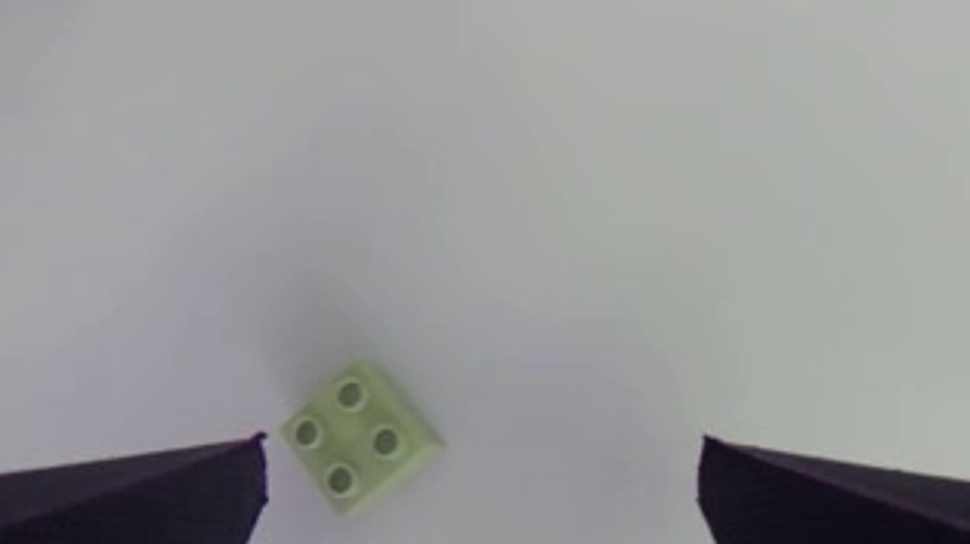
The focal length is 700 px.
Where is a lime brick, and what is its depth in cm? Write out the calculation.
Position in the image: (359, 434)
Opposite edges: (320, 387), (394, 483)
Apparent span = √((394 − 320)² + (483 − 387)²) = 121 px
Actual span ≈ 3.4 cm
Depth = focal length × actual span ÷ apparent span = 700 × 3.4 ÷ 121 = 19.7 cm
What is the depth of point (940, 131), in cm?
19.0
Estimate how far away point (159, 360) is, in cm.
22.0
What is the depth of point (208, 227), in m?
0.231
